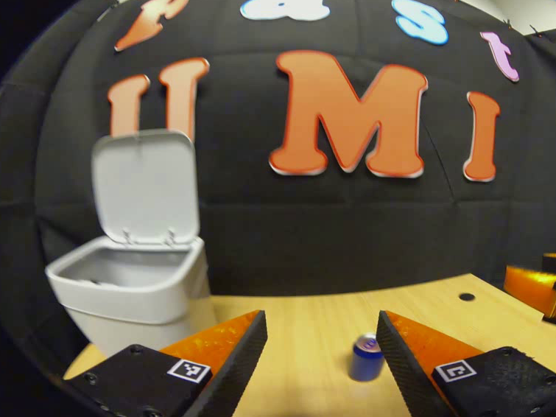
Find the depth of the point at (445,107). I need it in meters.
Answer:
0.454 m.
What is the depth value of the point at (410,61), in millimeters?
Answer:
439 mm.
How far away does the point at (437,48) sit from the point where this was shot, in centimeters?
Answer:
41.3 cm.
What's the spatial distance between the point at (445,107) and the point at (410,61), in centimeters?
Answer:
17.4 cm.
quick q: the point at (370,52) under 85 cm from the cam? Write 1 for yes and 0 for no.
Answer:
1
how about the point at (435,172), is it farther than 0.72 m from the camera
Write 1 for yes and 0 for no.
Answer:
0
